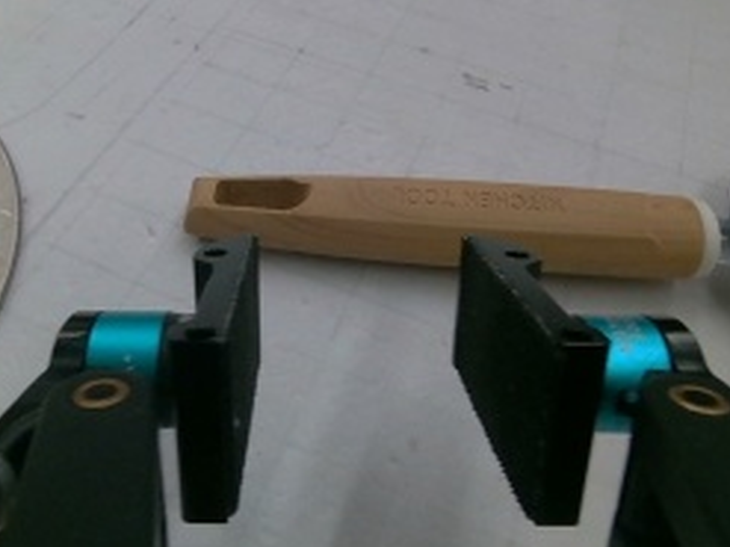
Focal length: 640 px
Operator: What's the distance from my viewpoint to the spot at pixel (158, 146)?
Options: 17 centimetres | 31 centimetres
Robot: 17 centimetres
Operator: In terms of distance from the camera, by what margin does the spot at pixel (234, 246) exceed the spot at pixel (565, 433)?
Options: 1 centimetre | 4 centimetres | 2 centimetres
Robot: 2 centimetres
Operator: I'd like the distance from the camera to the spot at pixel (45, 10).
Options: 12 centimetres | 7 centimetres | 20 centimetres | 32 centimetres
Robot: 20 centimetres
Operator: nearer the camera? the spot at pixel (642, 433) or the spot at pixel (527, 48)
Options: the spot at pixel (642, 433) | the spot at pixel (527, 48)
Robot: the spot at pixel (642, 433)
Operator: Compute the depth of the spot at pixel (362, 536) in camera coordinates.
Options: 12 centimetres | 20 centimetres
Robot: 12 centimetres
